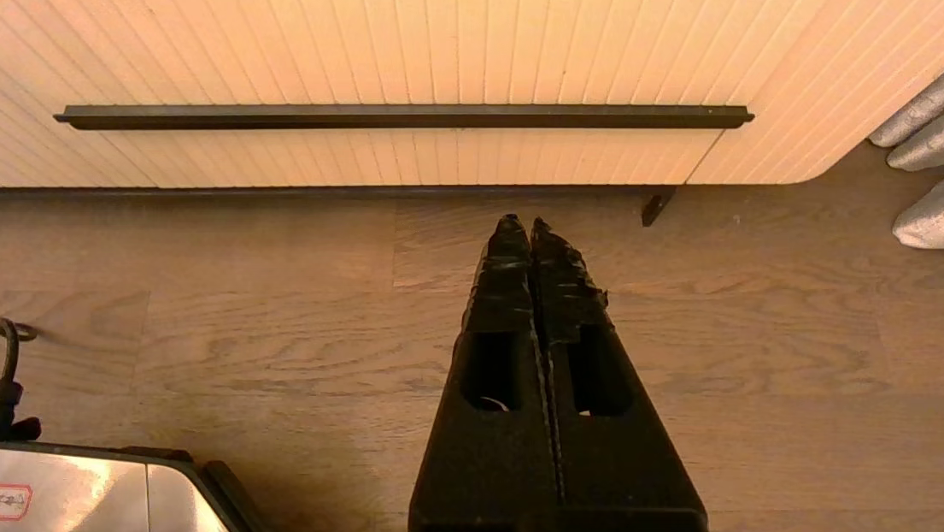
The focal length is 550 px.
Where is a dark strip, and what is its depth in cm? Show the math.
Pixel: (403, 116)
Opposite edges: (54, 117), (754, 117)
Size in pixels = 754 - 54 = 700 px
Actual size ≈ 59.6 cm
Depth = focal length × actual size / size in pixels = 550 × 59.6 / 700 = 46.8 cm
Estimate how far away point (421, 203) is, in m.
0.75
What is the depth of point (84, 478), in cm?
40.1
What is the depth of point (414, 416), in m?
0.64
